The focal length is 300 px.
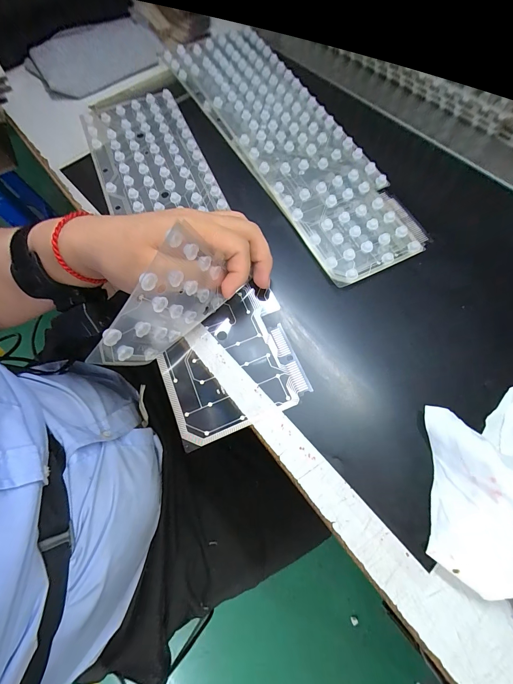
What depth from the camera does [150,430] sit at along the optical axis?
0.365 meters

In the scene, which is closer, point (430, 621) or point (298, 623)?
point (430, 621)

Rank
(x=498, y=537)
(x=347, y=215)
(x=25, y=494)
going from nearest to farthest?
(x=498, y=537), (x=25, y=494), (x=347, y=215)

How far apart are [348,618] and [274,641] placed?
0.225 m

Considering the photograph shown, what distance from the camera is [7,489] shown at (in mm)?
211

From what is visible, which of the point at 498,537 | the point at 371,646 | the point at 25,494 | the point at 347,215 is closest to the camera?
the point at 498,537

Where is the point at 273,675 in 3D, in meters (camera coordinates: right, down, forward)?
(0.046, 0.908, 0.816)

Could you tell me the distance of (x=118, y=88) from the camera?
1.169 feet

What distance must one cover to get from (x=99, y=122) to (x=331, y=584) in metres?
1.220

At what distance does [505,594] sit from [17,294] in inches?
16.56

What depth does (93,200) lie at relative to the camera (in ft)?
0.975

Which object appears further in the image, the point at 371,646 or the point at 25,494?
the point at 371,646

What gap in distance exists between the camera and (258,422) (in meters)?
0.227

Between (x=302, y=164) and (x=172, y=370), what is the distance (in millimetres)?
254

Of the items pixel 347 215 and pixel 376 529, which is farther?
pixel 347 215

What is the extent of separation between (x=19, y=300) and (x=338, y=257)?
29.9 cm

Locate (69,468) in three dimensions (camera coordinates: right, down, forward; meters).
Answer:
(-0.168, 0.114, 0.271)

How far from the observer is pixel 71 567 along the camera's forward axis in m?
0.257

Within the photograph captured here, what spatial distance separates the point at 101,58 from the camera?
373mm

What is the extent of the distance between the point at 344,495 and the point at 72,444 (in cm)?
23.8

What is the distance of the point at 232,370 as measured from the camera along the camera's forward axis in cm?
24.1

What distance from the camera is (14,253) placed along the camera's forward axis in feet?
0.821

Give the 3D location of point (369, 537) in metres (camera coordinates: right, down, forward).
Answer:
(0.075, 0.129, 0.198)
